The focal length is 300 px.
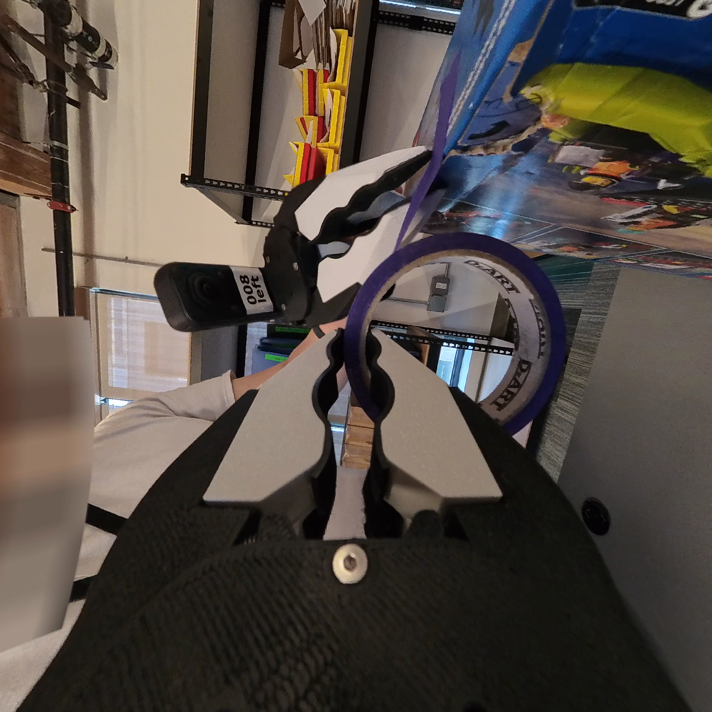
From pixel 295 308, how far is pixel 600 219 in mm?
188

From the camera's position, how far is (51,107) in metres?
1.578

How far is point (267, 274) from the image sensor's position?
9.78 inches

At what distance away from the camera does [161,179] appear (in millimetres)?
1847

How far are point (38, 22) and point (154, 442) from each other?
2.769m

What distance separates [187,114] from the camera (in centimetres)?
178.3

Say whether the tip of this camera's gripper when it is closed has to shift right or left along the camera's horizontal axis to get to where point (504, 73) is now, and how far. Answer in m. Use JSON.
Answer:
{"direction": "right", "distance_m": 0.038}

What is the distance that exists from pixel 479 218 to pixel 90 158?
261.5 centimetres

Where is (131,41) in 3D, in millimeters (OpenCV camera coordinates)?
(-1283, -1801, 1710)

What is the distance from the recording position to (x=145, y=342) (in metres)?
2.033

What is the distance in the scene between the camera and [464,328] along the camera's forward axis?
2.015 metres

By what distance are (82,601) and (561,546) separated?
35.9cm

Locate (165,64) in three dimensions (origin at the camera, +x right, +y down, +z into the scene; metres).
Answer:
(-1.107, -1.690, 1.733)

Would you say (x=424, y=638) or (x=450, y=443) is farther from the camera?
(x=450, y=443)

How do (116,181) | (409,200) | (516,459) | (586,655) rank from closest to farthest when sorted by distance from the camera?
(586,655)
(516,459)
(409,200)
(116,181)

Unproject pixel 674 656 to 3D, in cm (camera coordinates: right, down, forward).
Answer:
(25.2, 23.8, 23.6)

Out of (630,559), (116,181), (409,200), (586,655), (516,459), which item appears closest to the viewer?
(586,655)

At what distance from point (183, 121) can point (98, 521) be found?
2306mm

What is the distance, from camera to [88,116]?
1.779m

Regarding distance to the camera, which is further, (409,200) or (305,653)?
(409,200)

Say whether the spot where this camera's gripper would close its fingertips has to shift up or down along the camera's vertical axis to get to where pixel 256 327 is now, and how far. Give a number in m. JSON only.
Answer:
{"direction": "up", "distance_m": 0.179}

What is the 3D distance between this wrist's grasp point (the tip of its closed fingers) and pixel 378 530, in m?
0.253

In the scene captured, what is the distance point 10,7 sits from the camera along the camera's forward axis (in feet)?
5.212

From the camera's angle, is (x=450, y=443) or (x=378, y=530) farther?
(x=378, y=530)

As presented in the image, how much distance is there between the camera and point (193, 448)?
0.075 meters

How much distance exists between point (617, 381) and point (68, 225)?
2504mm

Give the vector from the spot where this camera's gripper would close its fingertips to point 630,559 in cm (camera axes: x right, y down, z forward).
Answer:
(25.8, 20.3, 12.5)
